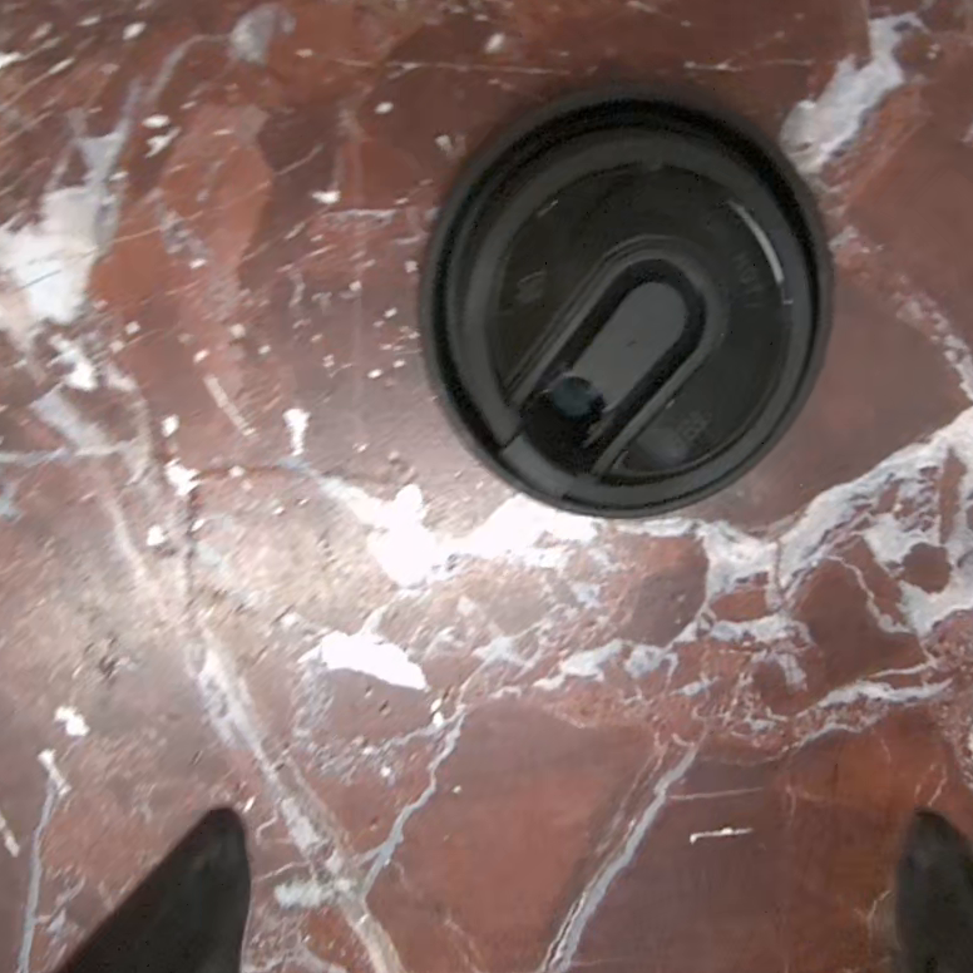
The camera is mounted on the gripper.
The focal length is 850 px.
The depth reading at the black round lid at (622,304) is 17.1 centimetres.
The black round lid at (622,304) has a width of 8.7 centimetres.
